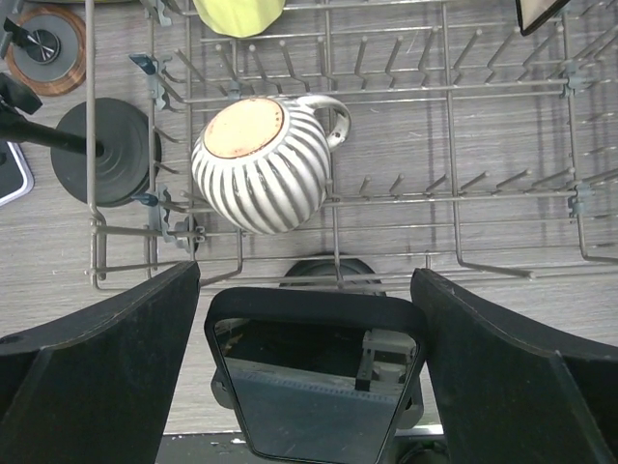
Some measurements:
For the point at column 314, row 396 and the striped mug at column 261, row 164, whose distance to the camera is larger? the striped mug
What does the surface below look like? It is a greyish surface with a wood-grain look.
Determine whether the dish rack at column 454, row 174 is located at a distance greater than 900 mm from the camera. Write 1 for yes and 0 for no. 0
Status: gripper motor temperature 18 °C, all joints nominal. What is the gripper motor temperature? The gripper motor temperature is 18 °C.
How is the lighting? Fairly bright and even
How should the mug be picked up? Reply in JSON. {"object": "mug", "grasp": "handle", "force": "gentle", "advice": "lift it clear of the wires before moving sideways"}
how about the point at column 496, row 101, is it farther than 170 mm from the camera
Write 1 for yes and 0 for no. 1
